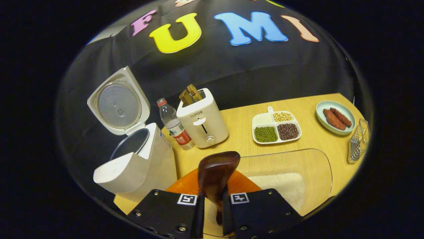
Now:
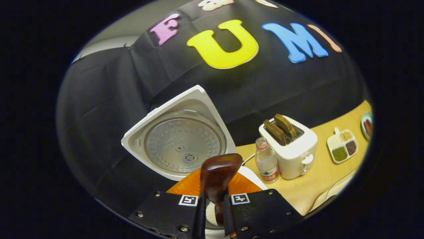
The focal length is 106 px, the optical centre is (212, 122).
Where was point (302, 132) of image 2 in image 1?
[205, 97]
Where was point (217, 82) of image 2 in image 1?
[165, 63]
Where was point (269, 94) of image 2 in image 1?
[204, 72]
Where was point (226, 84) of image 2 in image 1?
[170, 65]
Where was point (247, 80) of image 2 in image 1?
[186, 61]
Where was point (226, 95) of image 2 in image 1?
[169, 74]
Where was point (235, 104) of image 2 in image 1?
[175, 81]
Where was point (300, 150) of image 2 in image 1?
[189, 112]
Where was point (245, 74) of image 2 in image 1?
[185, 56]
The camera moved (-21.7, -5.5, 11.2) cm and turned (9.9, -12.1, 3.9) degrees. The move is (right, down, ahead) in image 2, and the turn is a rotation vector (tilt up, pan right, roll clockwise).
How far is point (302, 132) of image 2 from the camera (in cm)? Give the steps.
In image 1: (205, 97)
Lens distortion: too large to triangulate
Depth ≈ 22.3 cm
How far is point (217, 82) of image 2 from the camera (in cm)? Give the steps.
In image 1: (165, 63)
Lens distortion: too large to triangulate
Depth ≈ 48.6 cm
